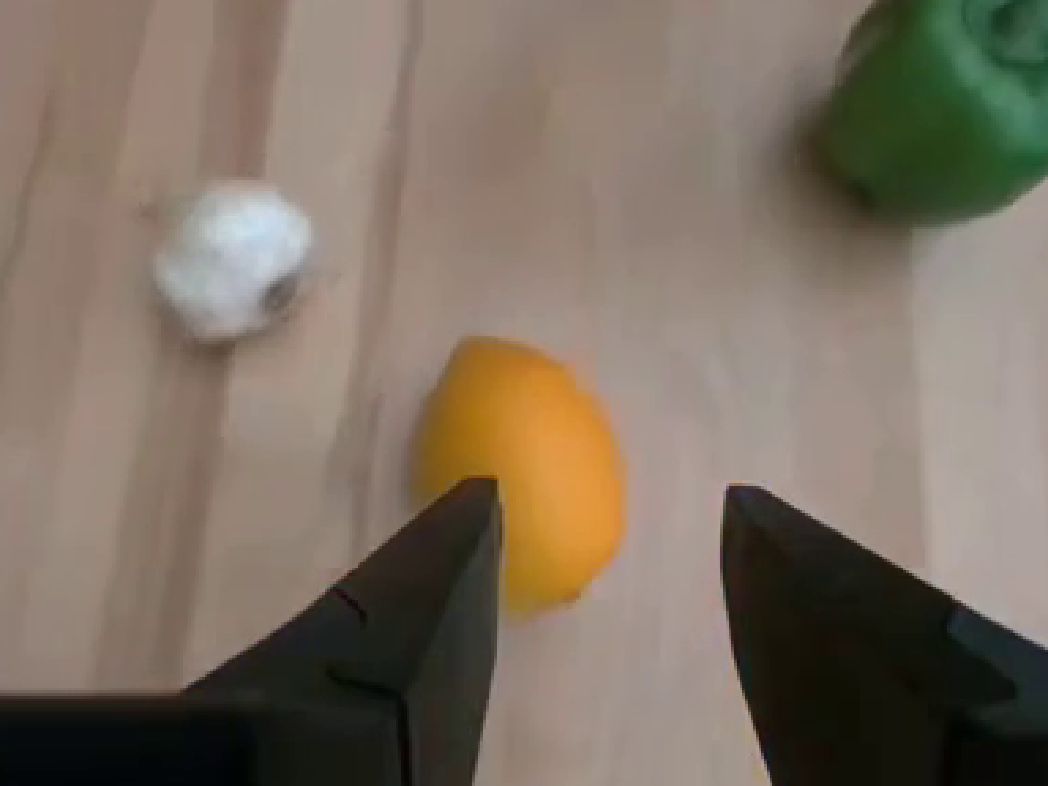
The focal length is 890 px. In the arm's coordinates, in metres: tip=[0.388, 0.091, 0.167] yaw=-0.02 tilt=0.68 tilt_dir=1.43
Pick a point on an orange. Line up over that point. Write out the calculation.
Orange: pixel (525, 468)
Going straight down, the gripper lands at: (533, 587)
Error right in the picture ≈ -0.003 m
Error up in the picture ≈ 0.030 m
Picture right, in the arm's axes = (cos(yaw), sin(yaw)) = (cos(-0.02), sin(-0.02)) = (1.000, -0.020)
Picture up, in the arm's axes = (-sin(yaw), cos(yaw)) = (0.020, 1.000)
Move = error right × picture right + error up × picture up = -0.003 × (1.000, -0.020) + 0.030 × (0.020, 1.000) = (-0.002, 0.030) m
Goal = tip + move = (0.388, 0.091) + (-0.002, 0.030) = (0.386, 0.121) m
Distance to move = √((-0.002)² + 0.030²) = 0.030 m
Lined up to begin with (within 0.02 m)? 0.030 ≥ 0.02, so no
